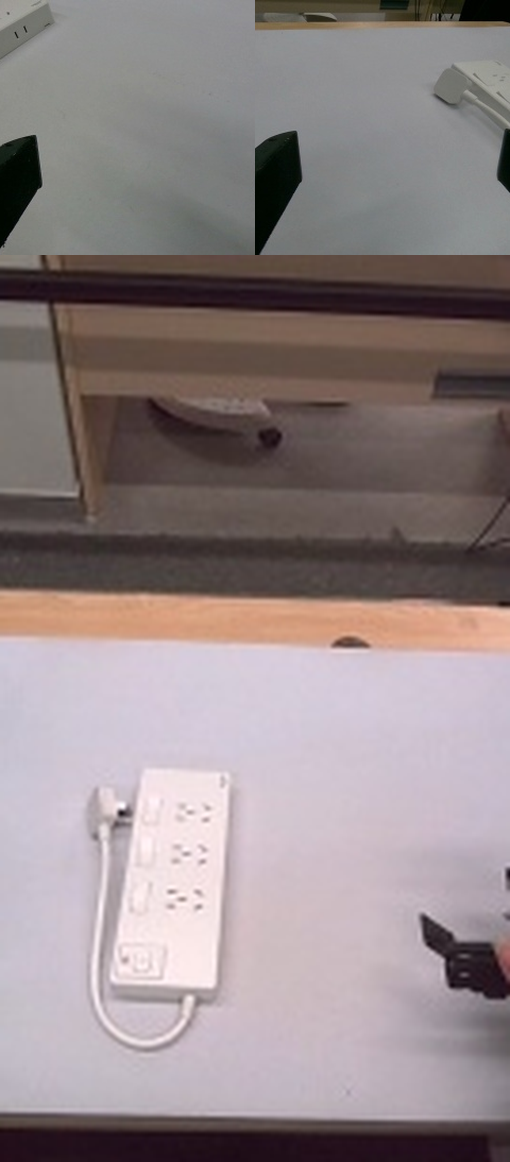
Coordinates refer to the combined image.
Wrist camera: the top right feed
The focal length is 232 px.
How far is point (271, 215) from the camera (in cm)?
7.7
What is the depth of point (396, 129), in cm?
24.1
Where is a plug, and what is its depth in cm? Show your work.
Location: (450, 85)
Edges: (443, 99), (460, 73)
Size in the image = sqrt((460 - 443)^2 + (99 - 73)^2) = 31 px
Real size ≈ 3.5 cm
Distance = focal length * real size / size in the image = 232 * 3.5 / 31 = 26.2 cm
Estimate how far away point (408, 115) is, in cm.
26.1
